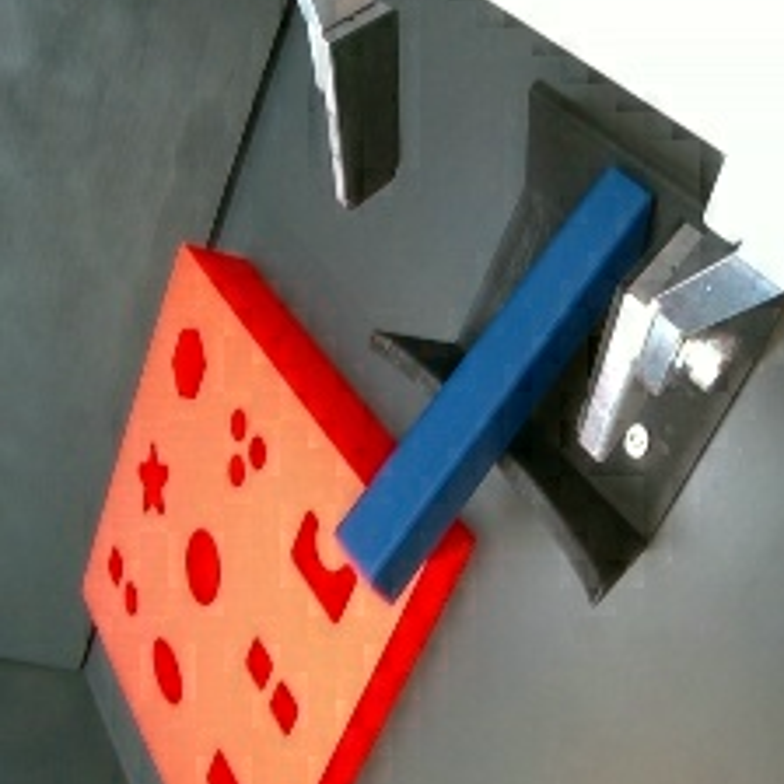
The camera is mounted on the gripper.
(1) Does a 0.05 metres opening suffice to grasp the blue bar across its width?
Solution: Yes.
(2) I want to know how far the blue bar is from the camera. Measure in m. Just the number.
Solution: 0.184
